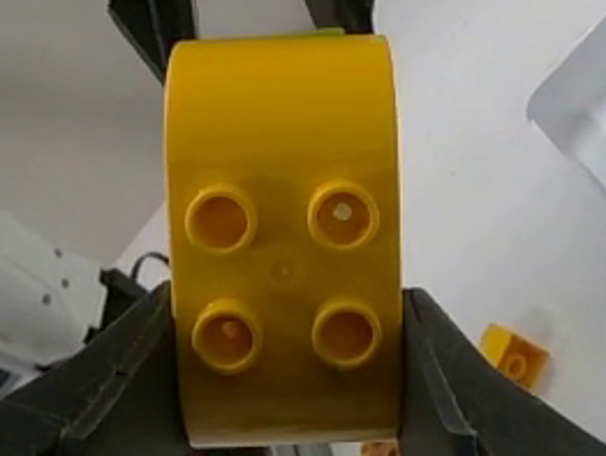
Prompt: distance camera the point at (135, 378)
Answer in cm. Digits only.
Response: 10.2

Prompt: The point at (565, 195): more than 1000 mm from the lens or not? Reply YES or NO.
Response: NO.

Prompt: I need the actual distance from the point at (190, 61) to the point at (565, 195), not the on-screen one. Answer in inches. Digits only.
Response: 17.2

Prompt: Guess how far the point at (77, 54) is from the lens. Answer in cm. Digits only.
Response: 84.5

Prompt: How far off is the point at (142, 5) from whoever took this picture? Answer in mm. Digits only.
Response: 241

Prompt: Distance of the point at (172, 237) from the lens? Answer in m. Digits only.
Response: 0.123

